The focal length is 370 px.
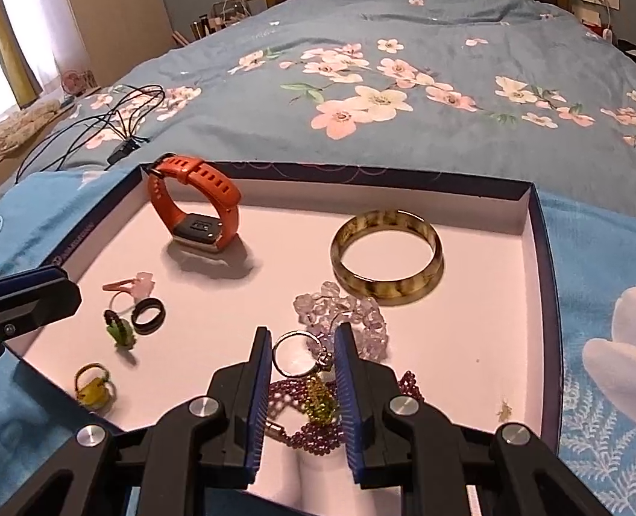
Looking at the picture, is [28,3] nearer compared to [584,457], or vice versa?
[584,457]

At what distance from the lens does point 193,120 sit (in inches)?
20.74

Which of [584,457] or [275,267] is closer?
[584,457]

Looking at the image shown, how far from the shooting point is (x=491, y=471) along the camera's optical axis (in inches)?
2.59

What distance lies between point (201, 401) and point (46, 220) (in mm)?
325

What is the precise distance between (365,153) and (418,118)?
0.349 ft

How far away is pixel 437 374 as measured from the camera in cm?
15.3

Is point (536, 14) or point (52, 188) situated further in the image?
point (536, 14)

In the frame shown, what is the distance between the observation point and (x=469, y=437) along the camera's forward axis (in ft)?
0.244

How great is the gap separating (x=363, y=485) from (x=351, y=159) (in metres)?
0.378

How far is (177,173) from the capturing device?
19.6 cm

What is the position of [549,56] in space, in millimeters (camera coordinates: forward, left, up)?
(711, -604, 509)

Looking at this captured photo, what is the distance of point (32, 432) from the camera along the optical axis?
0.483 ft

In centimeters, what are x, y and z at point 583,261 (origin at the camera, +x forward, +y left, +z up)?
(17.5, -15.5, -0.3)

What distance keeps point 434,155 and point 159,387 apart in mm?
358

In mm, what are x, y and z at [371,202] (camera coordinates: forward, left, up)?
(229, -33, 35)

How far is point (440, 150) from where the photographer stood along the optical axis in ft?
1.300

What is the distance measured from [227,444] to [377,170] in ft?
0.608

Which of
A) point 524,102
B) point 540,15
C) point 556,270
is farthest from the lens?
point 540,15

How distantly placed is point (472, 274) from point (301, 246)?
10.1cm

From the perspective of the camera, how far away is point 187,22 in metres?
2.283

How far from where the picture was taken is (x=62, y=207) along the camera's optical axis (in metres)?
0.300

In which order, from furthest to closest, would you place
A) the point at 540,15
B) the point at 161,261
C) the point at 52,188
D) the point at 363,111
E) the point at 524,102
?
the point at 540,15
the point at 524,102
the point at 363,111
the point at 52,188
the point at 161,261
